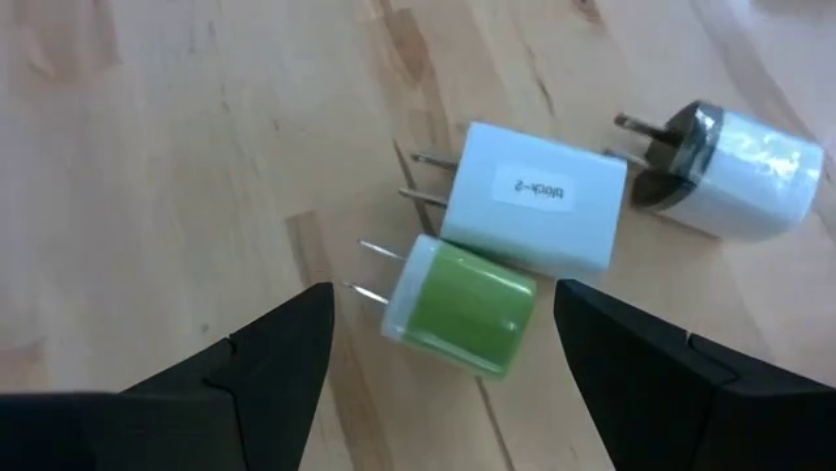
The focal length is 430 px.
Is pulling the green charger located at (460, 306) to the left in the photo a way to move it away from the white charger located at (726, 181)?
Answer:
Yes
If the green charger located at (460, 306) is towed to the left on screen, is it being pulled toward the white charger located at (726, 181)?
Answer:
No
